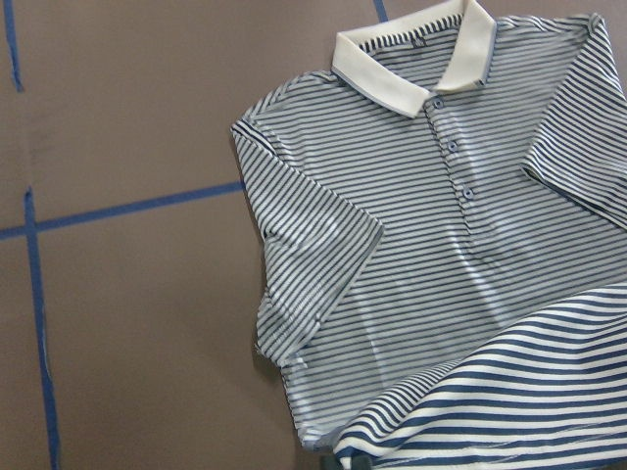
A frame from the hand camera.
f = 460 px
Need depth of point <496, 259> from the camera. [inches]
17.8 in
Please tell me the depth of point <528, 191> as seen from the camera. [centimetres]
47.1 cm
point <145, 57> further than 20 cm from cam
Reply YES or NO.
YES
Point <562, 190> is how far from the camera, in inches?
18.5 in
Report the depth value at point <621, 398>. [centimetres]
25.3 cm
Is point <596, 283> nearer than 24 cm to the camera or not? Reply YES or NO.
NO
